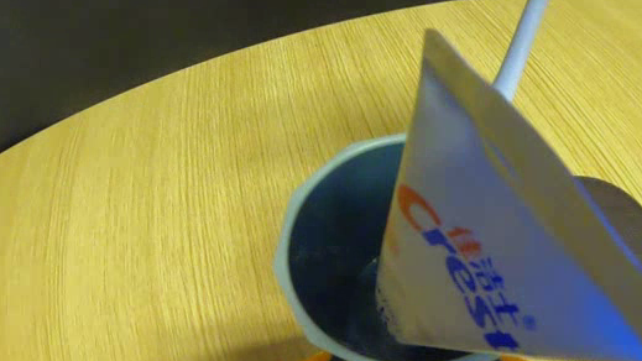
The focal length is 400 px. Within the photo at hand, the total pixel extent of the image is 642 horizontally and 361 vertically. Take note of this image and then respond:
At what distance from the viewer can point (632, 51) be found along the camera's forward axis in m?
0.298

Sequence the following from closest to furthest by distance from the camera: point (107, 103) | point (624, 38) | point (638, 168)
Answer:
point (638, 168)
point (624, 38)
point (107, 103)

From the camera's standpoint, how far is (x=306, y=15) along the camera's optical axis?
0.346 metres

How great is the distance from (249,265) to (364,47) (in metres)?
0.248

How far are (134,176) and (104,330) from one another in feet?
0.550

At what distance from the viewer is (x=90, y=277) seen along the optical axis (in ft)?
1.025

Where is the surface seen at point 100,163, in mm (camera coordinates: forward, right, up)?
(388, -246, 21)

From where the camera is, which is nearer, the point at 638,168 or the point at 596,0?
the point at 638,168

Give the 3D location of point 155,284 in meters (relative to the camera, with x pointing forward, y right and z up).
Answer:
(0.291, -0.138, -0.093)

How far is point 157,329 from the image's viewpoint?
0.269 metres

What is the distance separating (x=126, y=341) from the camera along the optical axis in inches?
10.59

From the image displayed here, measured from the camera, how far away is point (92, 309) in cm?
29.4

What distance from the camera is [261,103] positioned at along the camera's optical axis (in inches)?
14.34

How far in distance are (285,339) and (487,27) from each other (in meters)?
0.357

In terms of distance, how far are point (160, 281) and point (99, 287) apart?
0.244 ft

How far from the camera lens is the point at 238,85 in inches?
15.04

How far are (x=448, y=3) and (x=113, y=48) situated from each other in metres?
0.347

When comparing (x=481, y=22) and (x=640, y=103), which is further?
(x=481, y=22)

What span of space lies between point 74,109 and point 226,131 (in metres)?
0.216

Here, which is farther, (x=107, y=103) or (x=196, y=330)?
(x=107, y=103)

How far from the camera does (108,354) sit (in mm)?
267

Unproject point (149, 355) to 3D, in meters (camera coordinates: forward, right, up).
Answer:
(0.258, -0.140, -0.149)

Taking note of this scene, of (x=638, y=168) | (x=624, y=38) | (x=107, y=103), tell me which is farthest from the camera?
(x=107, y=103)
